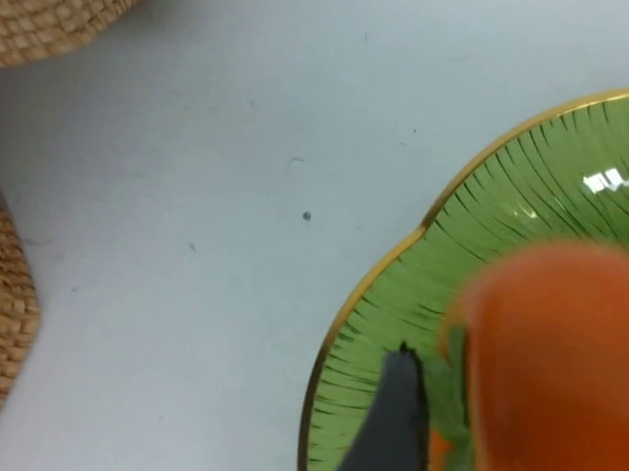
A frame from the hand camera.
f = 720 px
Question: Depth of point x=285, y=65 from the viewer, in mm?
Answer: 313 mm.

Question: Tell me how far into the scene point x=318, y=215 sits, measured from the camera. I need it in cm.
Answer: 27.8 cm.

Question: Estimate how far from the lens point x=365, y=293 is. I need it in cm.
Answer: 21.6 cm.

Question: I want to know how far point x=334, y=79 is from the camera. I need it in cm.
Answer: 30.3 cm.

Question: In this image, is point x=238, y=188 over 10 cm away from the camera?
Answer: Yes.

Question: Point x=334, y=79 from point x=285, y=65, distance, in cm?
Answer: 2.4 cm.

